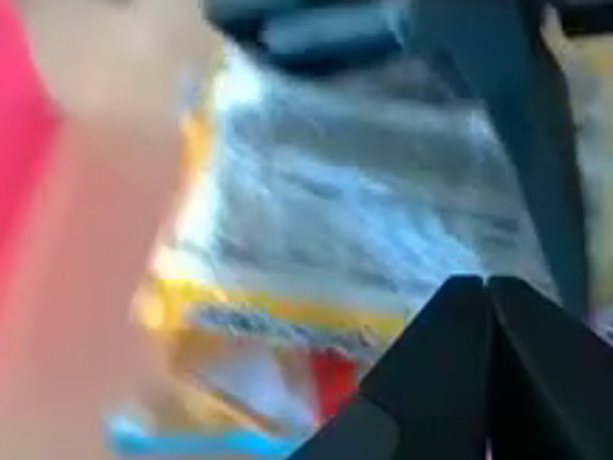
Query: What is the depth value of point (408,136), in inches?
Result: 10.3 inches
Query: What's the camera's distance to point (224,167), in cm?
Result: 25.3 centimetres
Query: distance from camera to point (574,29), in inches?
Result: 8.4 inches
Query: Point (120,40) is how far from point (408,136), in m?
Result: 0.154 metres
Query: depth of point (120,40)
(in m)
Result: 0.365 metres
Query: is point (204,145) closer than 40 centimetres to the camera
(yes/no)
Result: yes
